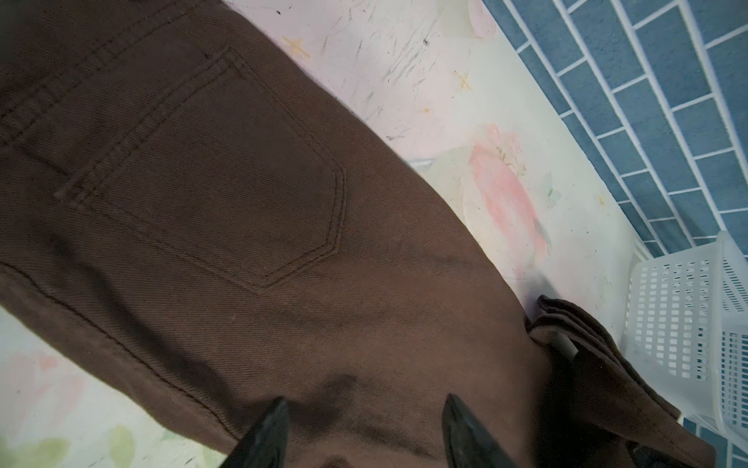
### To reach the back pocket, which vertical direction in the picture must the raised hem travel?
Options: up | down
up

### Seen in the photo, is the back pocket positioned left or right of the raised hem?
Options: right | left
left

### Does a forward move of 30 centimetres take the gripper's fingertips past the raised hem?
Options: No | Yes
Yes

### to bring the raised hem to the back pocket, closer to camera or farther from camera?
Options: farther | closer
closer

